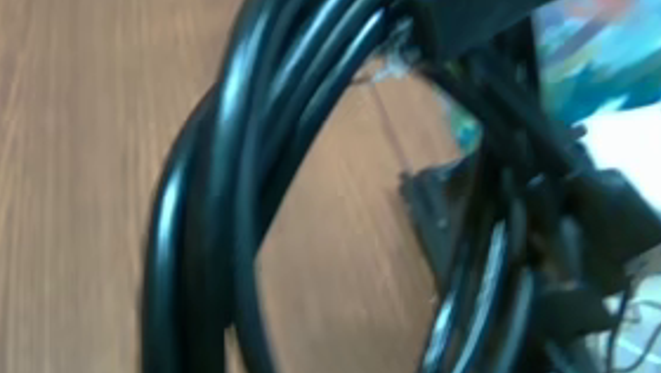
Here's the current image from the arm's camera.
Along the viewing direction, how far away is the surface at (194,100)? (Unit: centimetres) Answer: Approximately 66.2 cm
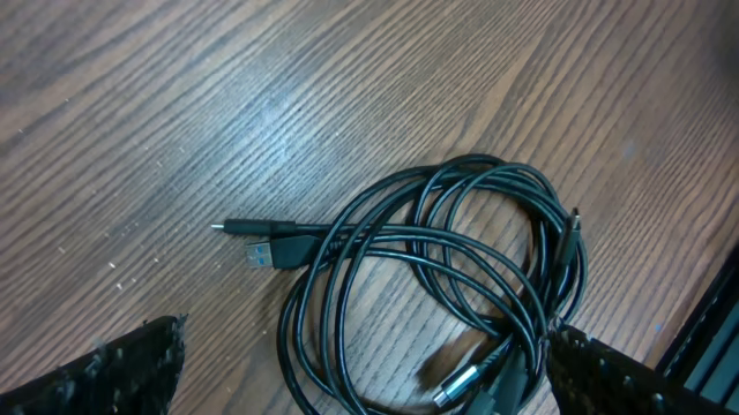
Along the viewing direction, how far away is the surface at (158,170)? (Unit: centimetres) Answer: Approximately 18.8 cm
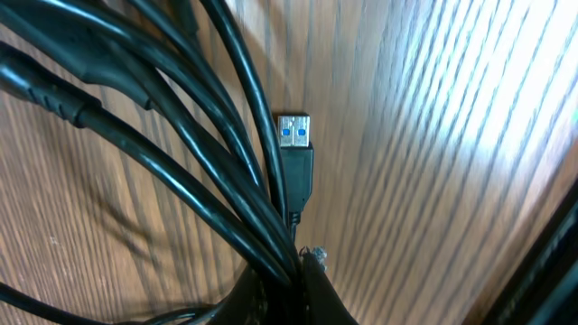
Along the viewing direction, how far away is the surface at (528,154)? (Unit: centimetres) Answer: Approximately 12.0 cm
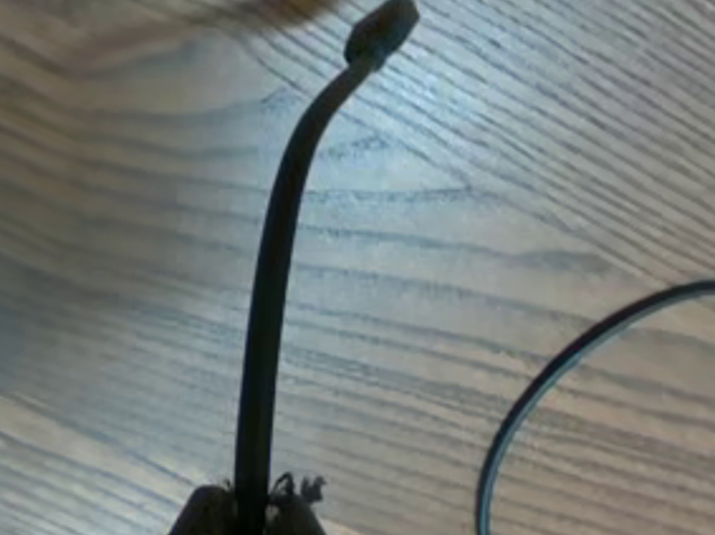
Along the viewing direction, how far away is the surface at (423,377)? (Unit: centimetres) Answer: Approximately 27.1 cm
